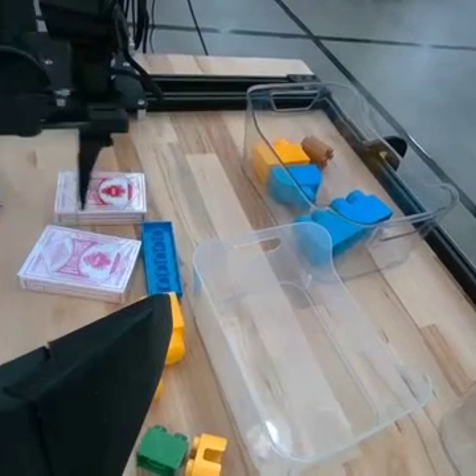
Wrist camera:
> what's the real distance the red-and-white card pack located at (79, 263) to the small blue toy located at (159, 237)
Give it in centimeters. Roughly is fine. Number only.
8
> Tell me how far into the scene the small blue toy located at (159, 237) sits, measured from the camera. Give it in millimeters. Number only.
455
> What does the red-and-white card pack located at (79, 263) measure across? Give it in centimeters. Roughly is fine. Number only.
9
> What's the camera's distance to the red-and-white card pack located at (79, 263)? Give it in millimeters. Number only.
405
